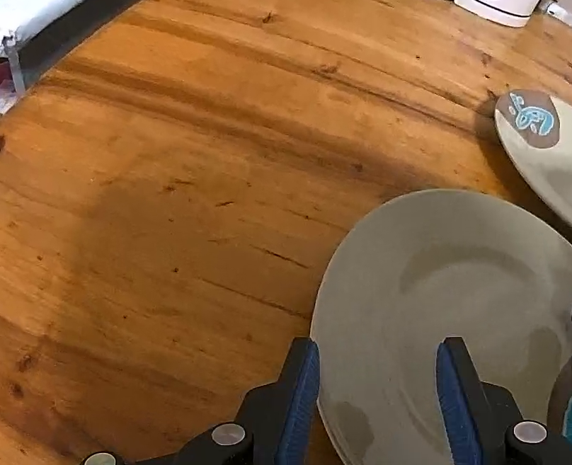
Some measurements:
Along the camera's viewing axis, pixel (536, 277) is 17 centimeters out.
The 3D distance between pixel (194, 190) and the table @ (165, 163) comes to 2 centimeters.
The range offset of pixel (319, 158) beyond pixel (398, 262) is 6 centimeters.
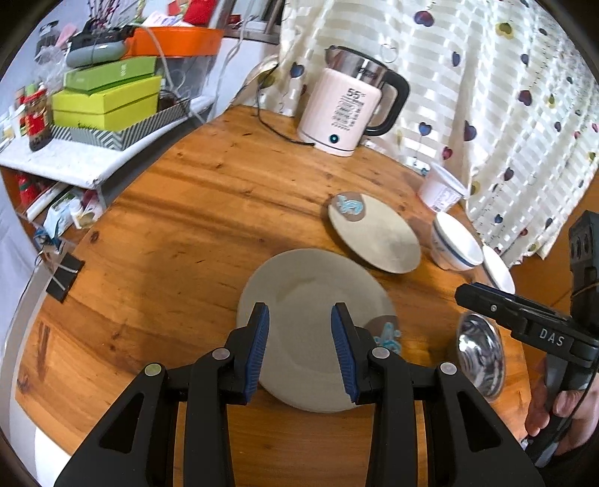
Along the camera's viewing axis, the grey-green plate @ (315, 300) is 21 centimeters out.
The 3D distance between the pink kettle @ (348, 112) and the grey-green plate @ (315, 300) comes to 38 centimeters.
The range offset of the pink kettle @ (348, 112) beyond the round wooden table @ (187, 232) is 18 centimeters.
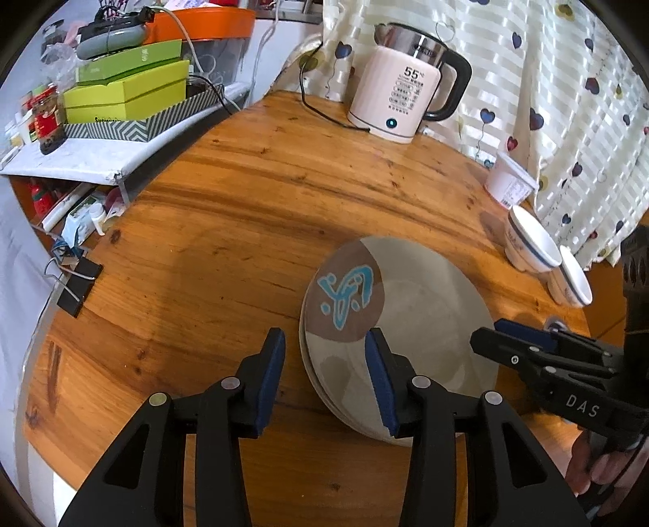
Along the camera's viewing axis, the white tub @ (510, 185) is 37 centimeters out.
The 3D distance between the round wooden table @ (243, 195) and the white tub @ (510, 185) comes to 48 centimeters.
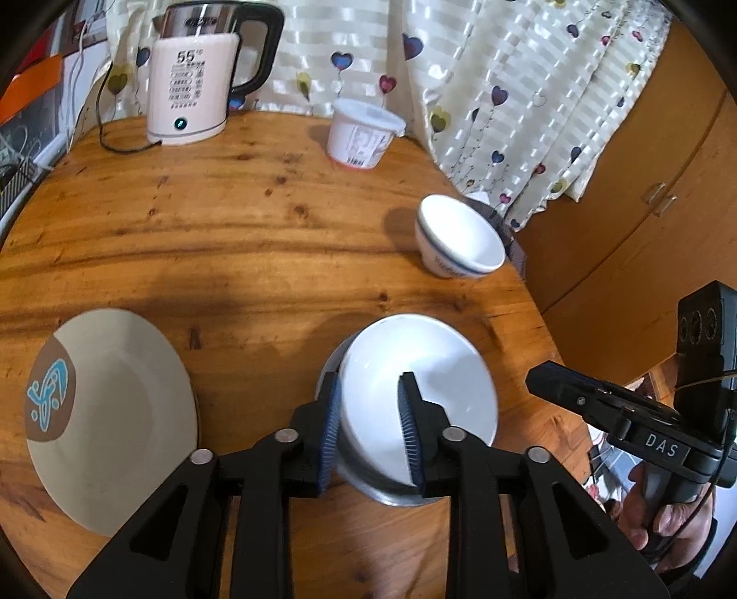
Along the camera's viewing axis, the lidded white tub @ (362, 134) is 35 centimeters out.
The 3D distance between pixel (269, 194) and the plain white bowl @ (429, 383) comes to 27 centimeters.
